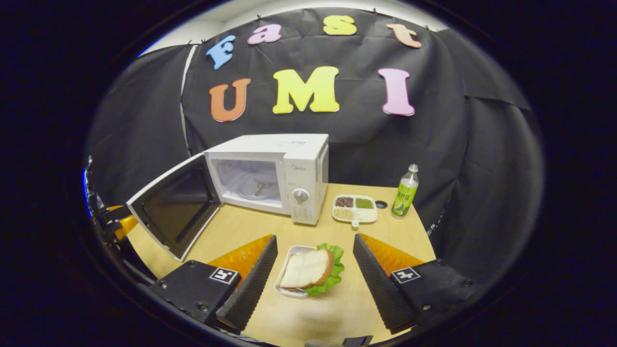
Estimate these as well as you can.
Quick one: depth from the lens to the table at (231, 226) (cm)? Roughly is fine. roughly 44 centimeters
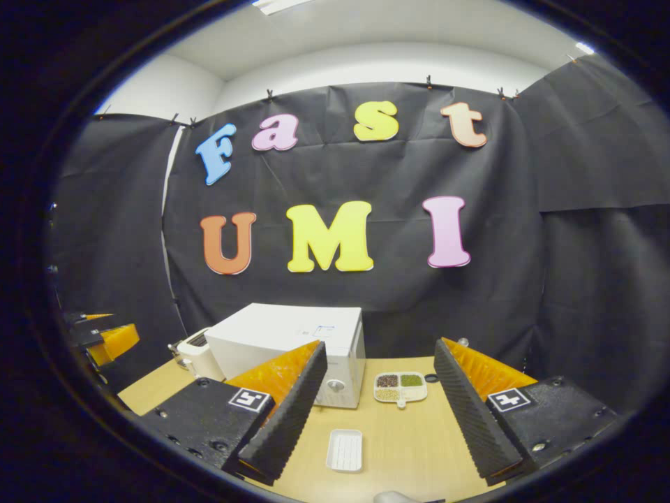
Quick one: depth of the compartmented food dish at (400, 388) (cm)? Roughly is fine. roughly 52 centimeters
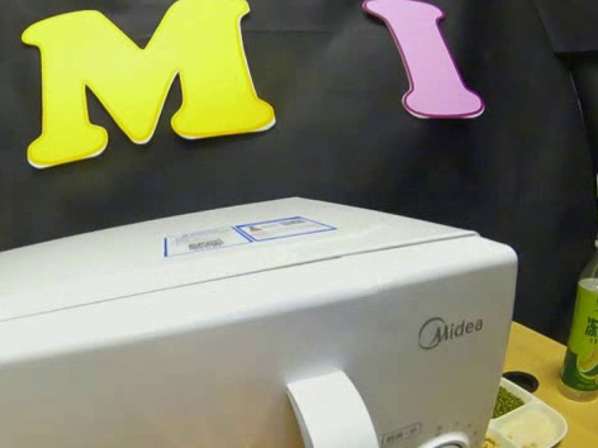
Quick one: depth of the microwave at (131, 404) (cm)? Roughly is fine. roughly 9 centimeters
